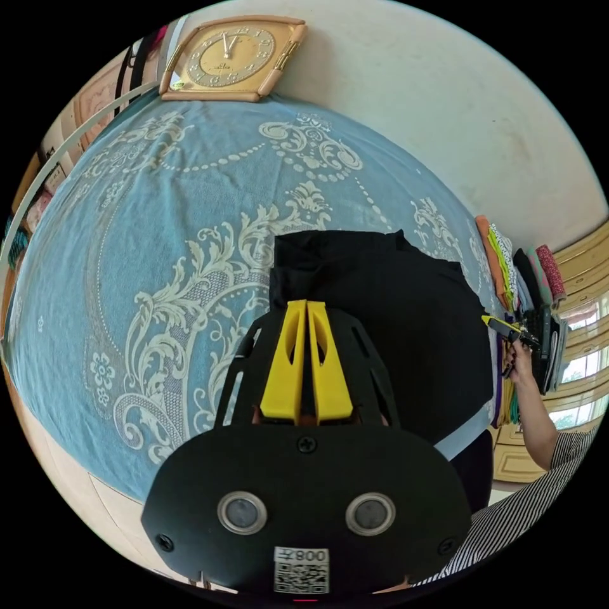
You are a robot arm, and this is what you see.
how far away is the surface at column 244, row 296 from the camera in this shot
7.4 in
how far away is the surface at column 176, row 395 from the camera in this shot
5.5 in
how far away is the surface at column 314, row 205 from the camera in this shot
9.8 in
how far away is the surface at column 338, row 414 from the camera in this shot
2.4 in
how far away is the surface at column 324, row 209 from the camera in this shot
10.1 in
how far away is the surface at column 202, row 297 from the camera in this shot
6.7 in
